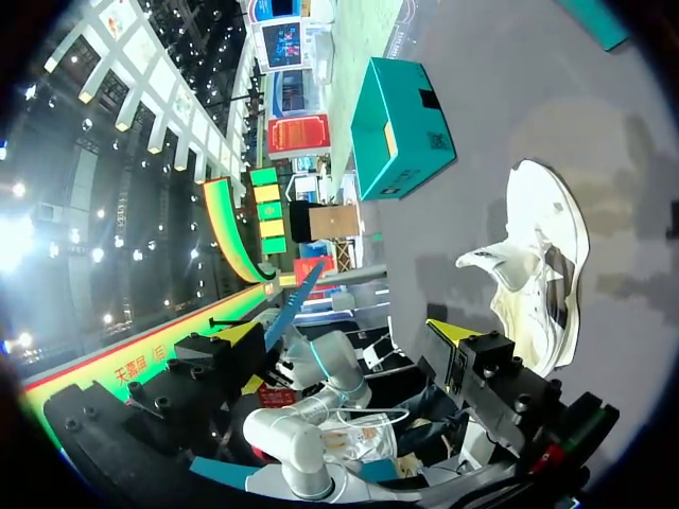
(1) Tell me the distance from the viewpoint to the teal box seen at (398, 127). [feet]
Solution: As far as I can tell, the teal box seen at (398, 127) is 1.3 ft from the camera.
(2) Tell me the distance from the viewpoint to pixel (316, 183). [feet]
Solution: As far as I can tell, pixel (316, 183) is 24.0 ft from the camera.
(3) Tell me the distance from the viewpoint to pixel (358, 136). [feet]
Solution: As far as I can tell, pixel (358, 136) is 2.5 ft from the camera.
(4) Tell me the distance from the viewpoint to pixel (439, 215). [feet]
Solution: As far as I can tell, pixel (439, 215) is 1.7 ft from the camera.
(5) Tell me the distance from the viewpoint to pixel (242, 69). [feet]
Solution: As far as I can tell, pixel (242, 69) is 20.8 ft from the camera.
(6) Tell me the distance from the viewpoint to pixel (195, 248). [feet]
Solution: As far as I can tell, pixel (195, 248) is 20.3 ft from the camera.
